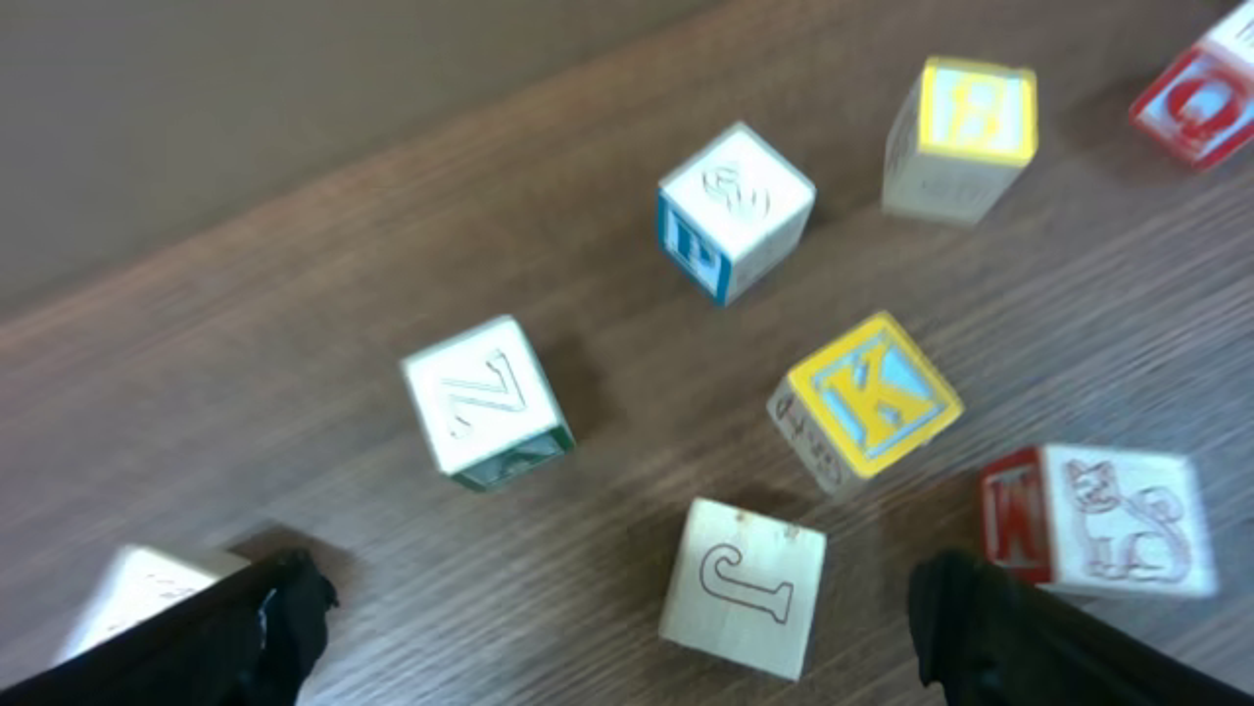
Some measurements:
the yellow cube located at 865,403 z distance from camera	5.8 inches
measured distance the white cube located at 737,195 to the red-edged cube located at 1196,108	5.6 inches
the white cube located at 737,195 est. width	1.6 inches
depth at the white cube located at 737,195	6.6 inches
